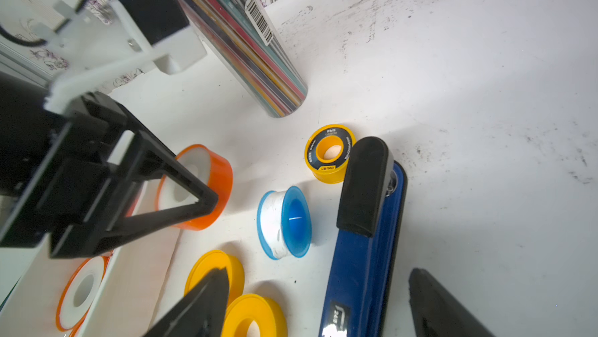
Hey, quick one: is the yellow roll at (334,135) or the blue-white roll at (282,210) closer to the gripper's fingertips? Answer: The blue-white roll
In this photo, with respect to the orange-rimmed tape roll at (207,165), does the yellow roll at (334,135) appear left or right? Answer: Right
